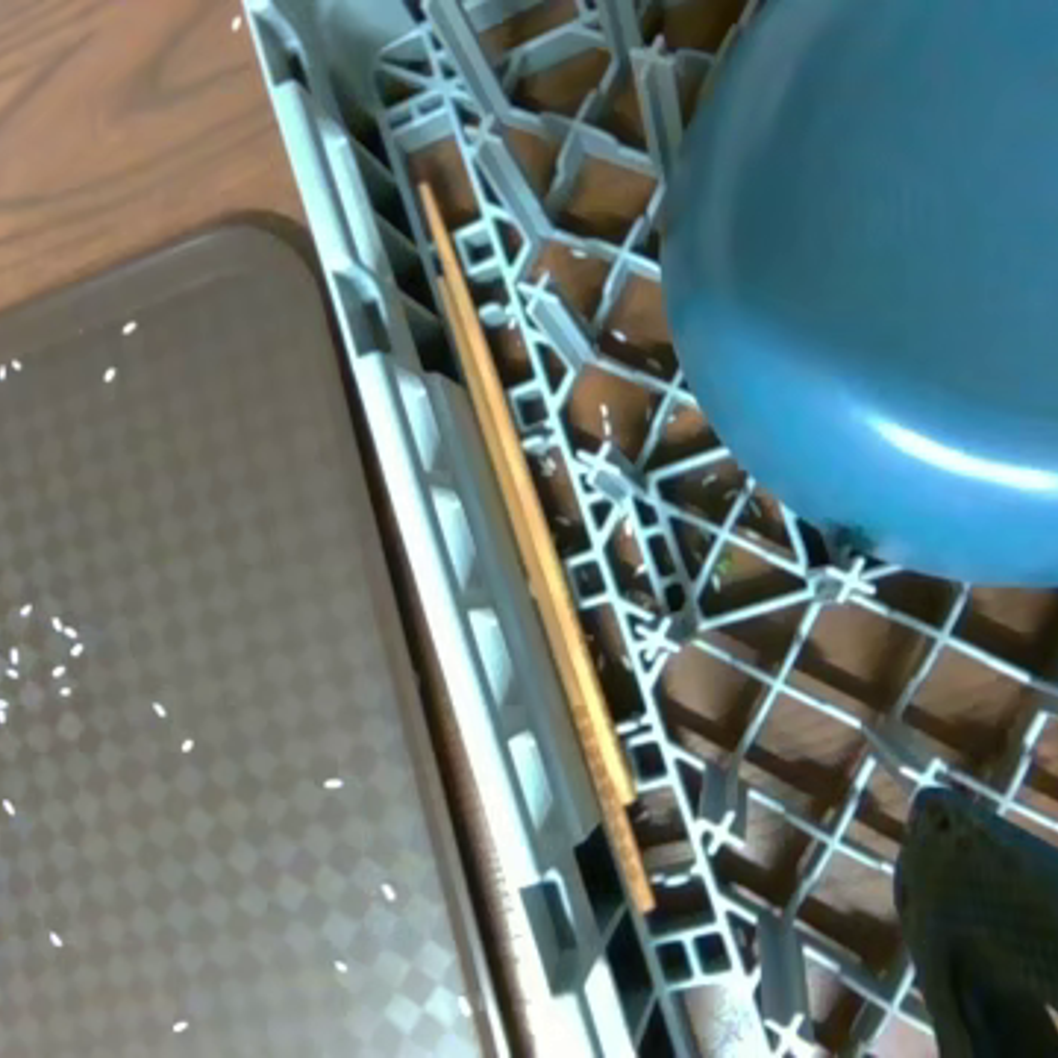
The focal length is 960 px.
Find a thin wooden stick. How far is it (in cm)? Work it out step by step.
Pixel: (589, 709)
Edges: (424, 185), (651, 909)
Apparent span = √((651 − 424)² + (909 − 185)²) = 759 px
Physical span ≈ 27.4 cm
Distance from the camera = focal length × physical span / apparent span = 960 × 27.4 / 759 = 34.7 cm
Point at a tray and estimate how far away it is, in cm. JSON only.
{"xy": [98, 603], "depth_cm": 42.1}
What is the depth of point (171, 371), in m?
0.418
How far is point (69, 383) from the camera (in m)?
0.435
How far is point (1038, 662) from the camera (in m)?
0.311
